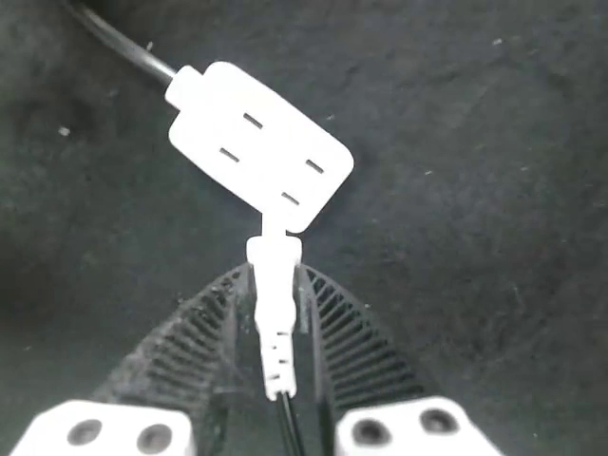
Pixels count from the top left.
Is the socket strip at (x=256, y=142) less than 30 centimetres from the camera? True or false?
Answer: true
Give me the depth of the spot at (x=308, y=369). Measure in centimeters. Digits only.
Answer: 16.3
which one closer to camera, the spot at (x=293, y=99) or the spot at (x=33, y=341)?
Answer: spot at (x=293, y=99)
